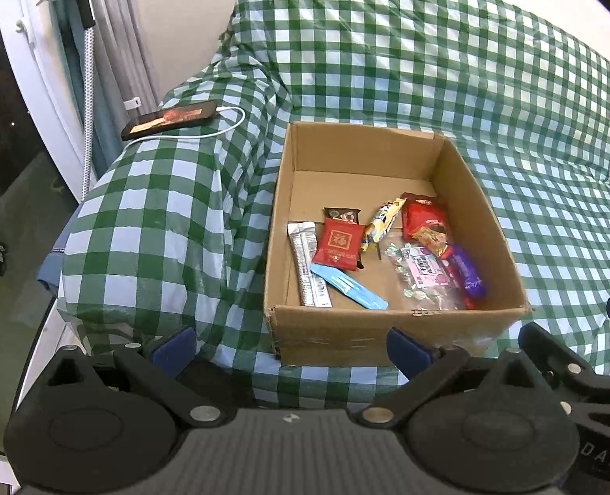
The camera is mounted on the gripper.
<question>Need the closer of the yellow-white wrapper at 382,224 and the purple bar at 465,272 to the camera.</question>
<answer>the purple bar</answer>
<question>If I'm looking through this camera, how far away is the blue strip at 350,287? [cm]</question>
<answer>about 36.6 cm</answer>
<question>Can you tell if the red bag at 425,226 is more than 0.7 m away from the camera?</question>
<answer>no</answer>
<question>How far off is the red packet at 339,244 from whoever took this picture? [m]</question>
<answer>about 0.392 m</answer>
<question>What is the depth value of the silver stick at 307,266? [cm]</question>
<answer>about 38.4 cm</answer>
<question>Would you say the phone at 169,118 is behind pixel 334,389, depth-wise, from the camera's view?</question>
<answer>yes</answer>
